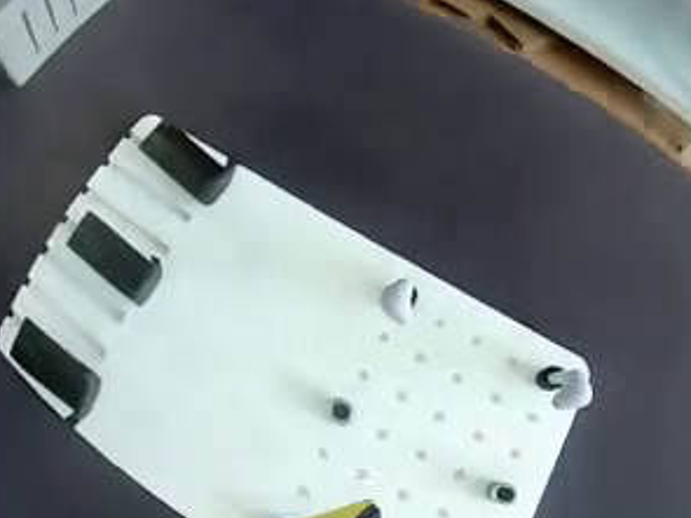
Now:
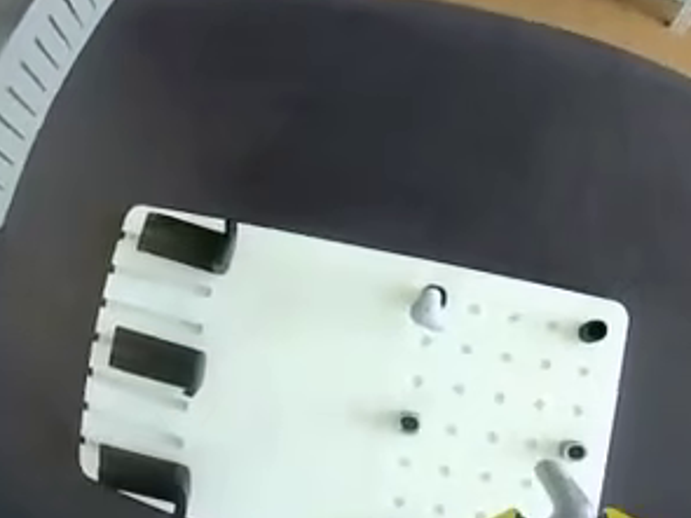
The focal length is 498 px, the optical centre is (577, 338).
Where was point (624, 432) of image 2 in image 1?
[559, 490]
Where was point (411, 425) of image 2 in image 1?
[342, 415]
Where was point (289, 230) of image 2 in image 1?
[285, 189]
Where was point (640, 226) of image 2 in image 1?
[620, 295]
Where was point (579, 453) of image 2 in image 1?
[507, 497]
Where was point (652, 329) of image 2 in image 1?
[611, 396]
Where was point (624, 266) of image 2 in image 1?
[599, 328]
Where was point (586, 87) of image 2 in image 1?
[602, 155]
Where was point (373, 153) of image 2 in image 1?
[389, 148]
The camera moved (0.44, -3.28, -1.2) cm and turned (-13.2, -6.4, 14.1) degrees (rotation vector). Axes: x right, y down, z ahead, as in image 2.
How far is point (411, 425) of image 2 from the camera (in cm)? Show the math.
Same point in image 1: (342, 415)
Lens distortion: too large to triangulate
Depth by eye ≈ 21.8 cm
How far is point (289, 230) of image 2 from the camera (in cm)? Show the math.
Same point in image 1: (285, 189)
Lens distortion: too large to triangulate
Depth by eye ≈ 22.4 cm
